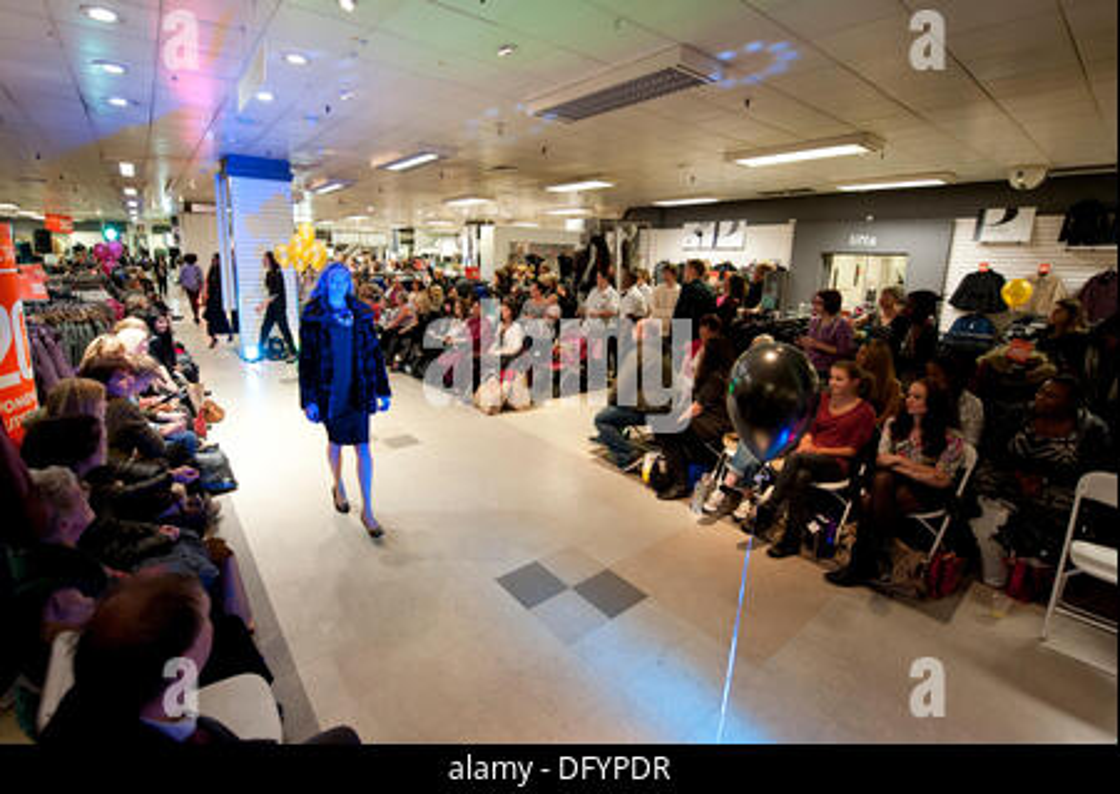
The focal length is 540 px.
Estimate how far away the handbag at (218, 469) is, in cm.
355.0
